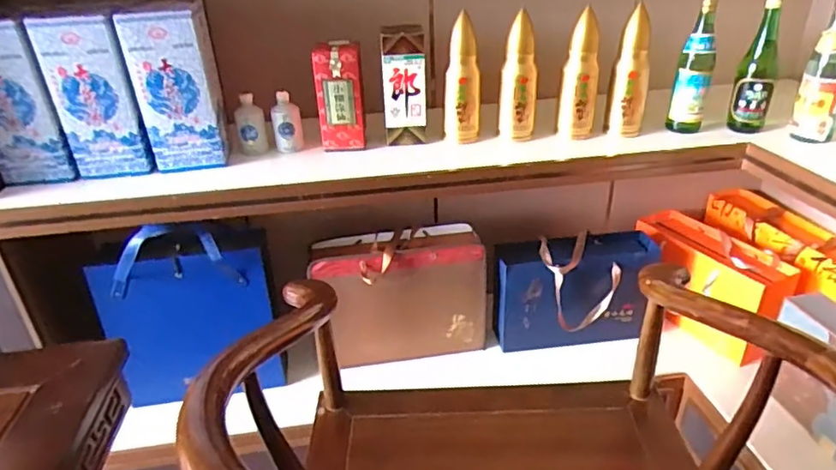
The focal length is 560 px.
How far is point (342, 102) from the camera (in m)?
1.032
